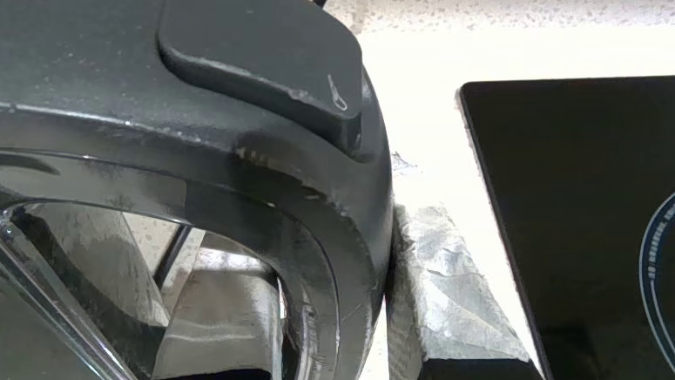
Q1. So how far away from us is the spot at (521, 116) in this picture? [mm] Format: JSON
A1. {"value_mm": 381}

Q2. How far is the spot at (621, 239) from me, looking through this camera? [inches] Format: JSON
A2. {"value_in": 13.3}

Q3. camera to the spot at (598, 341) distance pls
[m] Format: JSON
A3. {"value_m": 0.302}

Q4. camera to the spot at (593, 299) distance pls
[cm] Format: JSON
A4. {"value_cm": 31.6}

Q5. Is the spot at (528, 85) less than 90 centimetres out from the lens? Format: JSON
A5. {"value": true}

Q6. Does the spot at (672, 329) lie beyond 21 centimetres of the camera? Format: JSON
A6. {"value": true}

